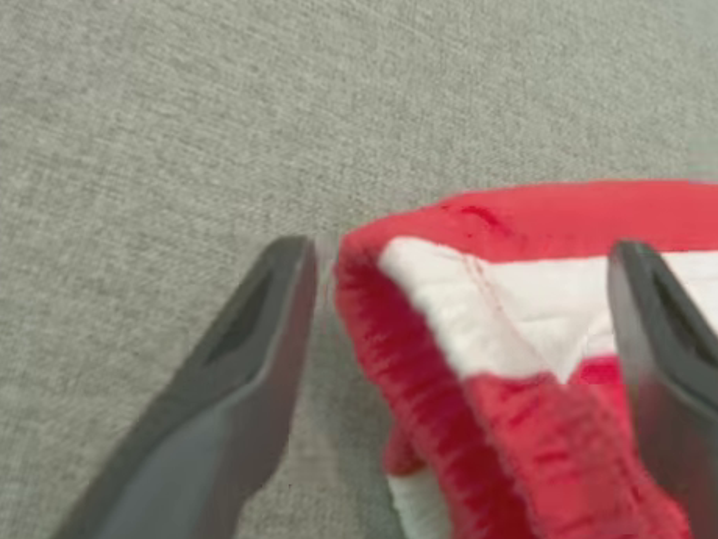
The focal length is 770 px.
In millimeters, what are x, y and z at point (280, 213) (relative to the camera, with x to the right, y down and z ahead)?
(-14, -11, 142)

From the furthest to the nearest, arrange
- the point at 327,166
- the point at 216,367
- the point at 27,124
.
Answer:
the point at 327,166 → the point at 27,124 → the point at 216,367

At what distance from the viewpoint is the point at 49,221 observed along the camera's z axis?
124 mm

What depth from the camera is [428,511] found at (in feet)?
0.415

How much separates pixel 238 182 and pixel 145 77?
0.026 metres

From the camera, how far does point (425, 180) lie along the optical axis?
0.531 ft

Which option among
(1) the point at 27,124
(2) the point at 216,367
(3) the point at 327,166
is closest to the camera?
(2) the point at 216,367

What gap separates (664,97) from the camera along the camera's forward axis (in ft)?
0.739

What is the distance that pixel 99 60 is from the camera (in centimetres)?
14.0

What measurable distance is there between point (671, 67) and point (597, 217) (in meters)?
0.107

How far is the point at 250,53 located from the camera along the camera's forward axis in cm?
15.6

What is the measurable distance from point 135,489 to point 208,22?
11.0 centimetres

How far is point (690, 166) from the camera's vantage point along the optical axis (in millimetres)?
213

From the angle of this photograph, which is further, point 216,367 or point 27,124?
point 27,124

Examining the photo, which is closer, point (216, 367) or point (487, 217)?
point (216, 367)

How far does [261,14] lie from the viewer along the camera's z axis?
163 mm

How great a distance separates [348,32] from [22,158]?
0.257 feet

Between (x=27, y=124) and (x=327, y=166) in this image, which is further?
(x=327, y=166)

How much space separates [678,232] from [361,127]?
8.1cm

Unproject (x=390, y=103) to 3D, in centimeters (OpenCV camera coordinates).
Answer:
(0.7, -3.7, 16.8)

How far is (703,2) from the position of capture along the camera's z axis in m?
0.286

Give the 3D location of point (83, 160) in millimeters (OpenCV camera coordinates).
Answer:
(-46, -19, 130)
